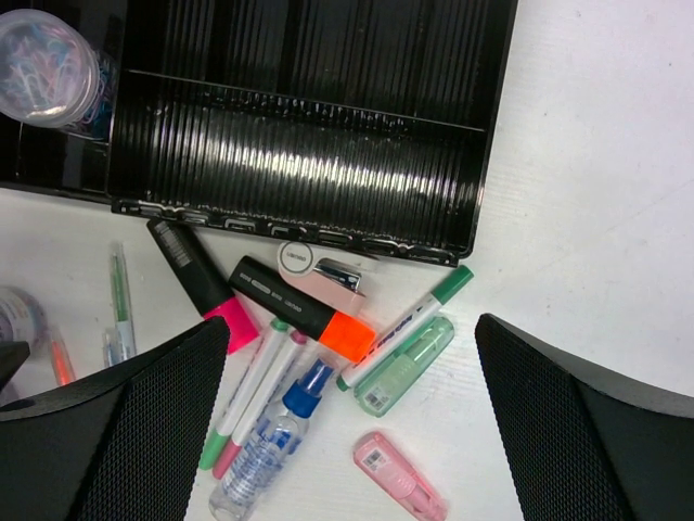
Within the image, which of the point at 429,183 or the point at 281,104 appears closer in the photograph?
the point at 281,104

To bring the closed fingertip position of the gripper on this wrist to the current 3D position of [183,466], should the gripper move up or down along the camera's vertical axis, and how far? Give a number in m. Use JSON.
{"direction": "down", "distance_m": 0.034}

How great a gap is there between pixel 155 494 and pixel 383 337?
215 mm

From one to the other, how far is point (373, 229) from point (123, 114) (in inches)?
6.48

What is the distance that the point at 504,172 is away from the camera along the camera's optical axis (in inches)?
11.55

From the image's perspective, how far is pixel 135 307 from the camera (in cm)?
29.7

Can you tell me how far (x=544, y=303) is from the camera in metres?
0.30

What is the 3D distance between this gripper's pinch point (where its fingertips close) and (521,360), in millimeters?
59

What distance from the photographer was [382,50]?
0.27 meters

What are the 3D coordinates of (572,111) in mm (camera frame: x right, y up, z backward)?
(149, 107, -290)

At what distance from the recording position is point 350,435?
1.018ft

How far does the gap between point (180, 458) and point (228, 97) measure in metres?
0.21

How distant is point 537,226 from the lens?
298 mm

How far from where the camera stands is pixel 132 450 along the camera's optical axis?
86 mm

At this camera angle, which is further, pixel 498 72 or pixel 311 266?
pixel 311 266

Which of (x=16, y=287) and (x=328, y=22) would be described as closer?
(x=328, y=22)

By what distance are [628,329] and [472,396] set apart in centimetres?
12.4

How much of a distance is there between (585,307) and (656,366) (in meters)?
0.07

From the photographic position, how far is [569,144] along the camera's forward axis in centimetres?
29.3

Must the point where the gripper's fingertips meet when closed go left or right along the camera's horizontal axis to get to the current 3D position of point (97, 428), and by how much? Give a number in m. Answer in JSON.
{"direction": "left", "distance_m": 0.044}

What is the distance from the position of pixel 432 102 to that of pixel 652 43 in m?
0.16

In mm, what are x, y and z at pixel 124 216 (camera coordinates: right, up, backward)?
(-159, 35, -290)

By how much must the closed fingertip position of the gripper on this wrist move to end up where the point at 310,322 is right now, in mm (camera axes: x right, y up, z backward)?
(-29, -19, -136)

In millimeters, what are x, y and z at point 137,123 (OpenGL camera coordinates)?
(-133, 87, -257)

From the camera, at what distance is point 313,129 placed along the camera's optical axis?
0.917 feet

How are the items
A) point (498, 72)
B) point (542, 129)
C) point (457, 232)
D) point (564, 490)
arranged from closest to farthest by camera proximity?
point (564, 490) < point (498, 72) < point (457, 232) < point (542, 129)

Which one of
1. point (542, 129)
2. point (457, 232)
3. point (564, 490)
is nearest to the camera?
point (564, 490)
